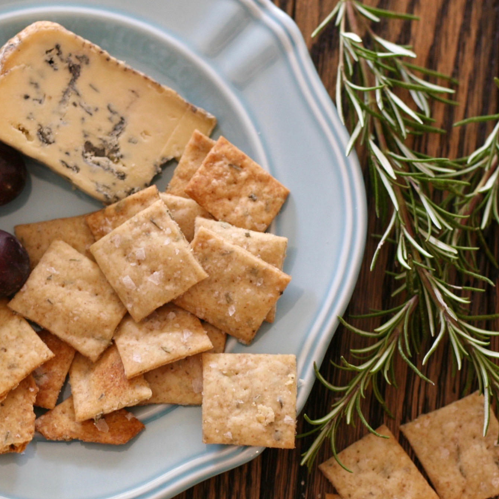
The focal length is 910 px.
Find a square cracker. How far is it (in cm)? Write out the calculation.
Position in the image: (463, 453)
Edges: (429, 412), (496, 495)
Apparent span = sqrt((496 - 429)^2 + (495 - 412)^2) = 107 px
Real span ≈ 3.9 cm
Depth = focal length * real span / apparent span = 910 * 3.9 / 107 = 33.2 cm
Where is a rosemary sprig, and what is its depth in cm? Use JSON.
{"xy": [426, 222], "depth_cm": 32.1}
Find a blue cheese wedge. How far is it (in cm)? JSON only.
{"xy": [82, 112], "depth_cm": 32.4}
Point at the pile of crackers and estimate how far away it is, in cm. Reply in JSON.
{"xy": [140, 317], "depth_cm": 31.5}
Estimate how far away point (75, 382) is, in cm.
32.2
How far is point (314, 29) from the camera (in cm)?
34.2
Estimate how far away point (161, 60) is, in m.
0.335
